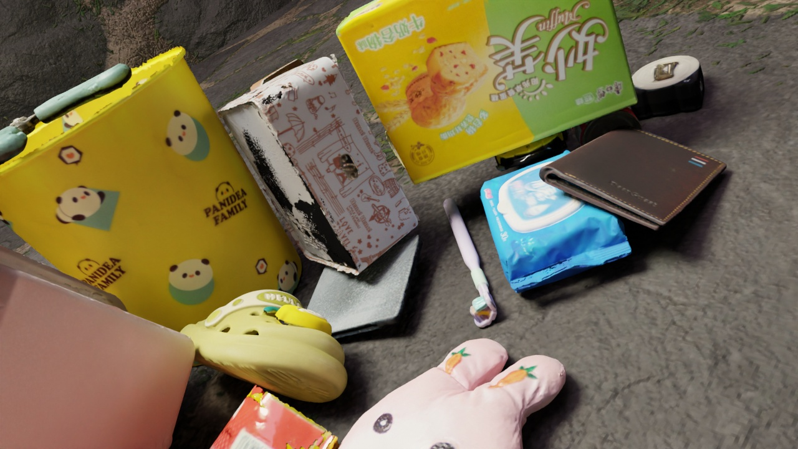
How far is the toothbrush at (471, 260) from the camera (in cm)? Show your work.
Edges: (453, 199), (484, 328)
Physical size across the line of sight ≈ 11.8 cm
Size in pixels = √((484 − 453)² + (328 − 199)²) = 133 px
Focal length ≈ 570 px
Depth = focal length × physical size / size in pixels = 570 × 11.8 / 133 = 50.6 cm
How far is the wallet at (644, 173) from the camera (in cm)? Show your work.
Edges: (540, 176), (725, 165)
Physical size across the line of sight ≈ 14.2 cm
Size in pixels = √((725 − 540)² + (176 − 165)²) = 185 px
Depth = focal length × physical size / size in pixels = 570 × 14.2 / 185 = 43.8 cm
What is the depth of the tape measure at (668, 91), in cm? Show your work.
Edges: (634, 87), (704, 87)
Physical size across the line of sight ≈ 6.9 cm
Size in pixels = 704 − 634 = 70 px
Depth = focal length × physical size / size in pixels = 570 × 6.9 / 70 = 56.2 cm
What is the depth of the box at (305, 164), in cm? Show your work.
Edges: (268, 79), (371, 264)
Physical size across the line of sight ≈ 21.6 cm
Size in pixels = √((371 − 268)² + (264 − 79)²) = 212 px
Depth = focal length × physical size / size in pixels = 570 × 21.6 / 212 = 58.1 cm
